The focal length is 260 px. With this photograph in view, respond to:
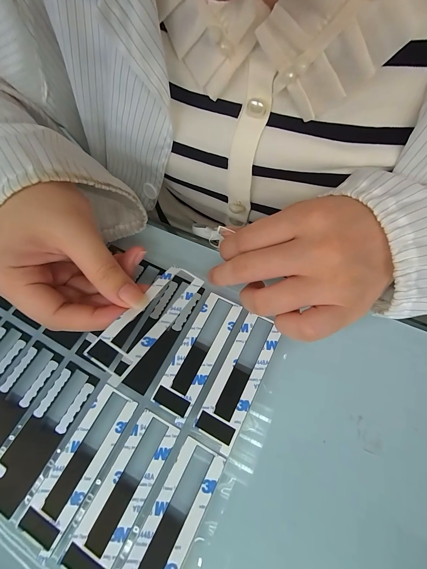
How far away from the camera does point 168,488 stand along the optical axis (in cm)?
15.3

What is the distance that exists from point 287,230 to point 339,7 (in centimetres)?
10.9

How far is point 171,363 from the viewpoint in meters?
0.182

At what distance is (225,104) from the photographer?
0.628 feet

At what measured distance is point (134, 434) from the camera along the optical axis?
0.166 m

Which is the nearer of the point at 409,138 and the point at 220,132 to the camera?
the point at 409,138

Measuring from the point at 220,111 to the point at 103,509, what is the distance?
272 mm

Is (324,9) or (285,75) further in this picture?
(285,75)

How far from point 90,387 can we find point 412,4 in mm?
272

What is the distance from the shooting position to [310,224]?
0.140 m

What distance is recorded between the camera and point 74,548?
14.4 centimetres

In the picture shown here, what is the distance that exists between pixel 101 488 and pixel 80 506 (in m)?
0.014

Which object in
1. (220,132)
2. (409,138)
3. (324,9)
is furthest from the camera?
(220,132)

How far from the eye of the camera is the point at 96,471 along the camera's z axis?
159 mm

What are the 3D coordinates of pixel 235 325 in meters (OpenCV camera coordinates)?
(0.016, 0.030, 0.191)

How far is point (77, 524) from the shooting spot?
0.149 meters

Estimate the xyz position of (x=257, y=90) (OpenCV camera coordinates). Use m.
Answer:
(0.030, -0.134, 0.179)

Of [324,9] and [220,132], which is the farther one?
[220,132]

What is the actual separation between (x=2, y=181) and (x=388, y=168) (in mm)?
244

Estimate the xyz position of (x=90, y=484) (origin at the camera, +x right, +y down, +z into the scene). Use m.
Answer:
(-0.074, 0.121, 0.157)

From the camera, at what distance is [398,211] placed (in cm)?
14.7

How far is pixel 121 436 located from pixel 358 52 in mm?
258

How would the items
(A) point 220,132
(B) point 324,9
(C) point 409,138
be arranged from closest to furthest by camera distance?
1. (B) point 324,9
2. (C) point 409,138
3. (A) point 220,132
